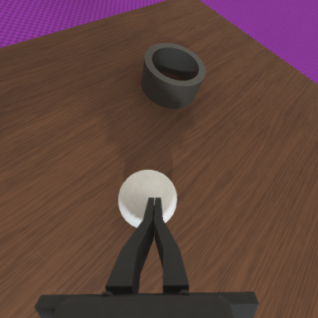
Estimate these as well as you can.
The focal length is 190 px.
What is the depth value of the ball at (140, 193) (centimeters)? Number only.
17.9
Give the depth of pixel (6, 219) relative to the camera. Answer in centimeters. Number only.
20.3
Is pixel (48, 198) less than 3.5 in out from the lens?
Nope
